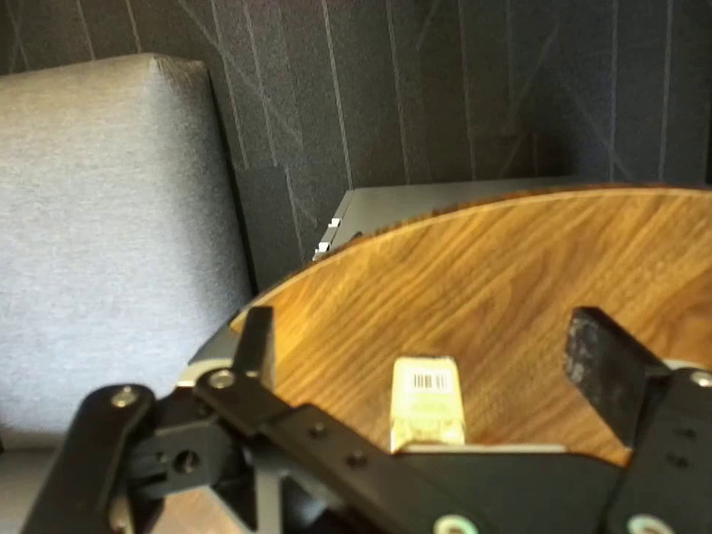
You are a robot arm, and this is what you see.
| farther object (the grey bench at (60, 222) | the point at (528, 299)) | The grey bench at (60, 222) |
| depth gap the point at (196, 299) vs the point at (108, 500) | 102.5 cm |
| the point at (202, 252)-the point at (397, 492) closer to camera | The point at (397, 492) |
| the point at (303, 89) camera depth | 129.8 cm |
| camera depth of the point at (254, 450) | 9.6 cm |
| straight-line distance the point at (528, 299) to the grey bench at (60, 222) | 99.1 cm |
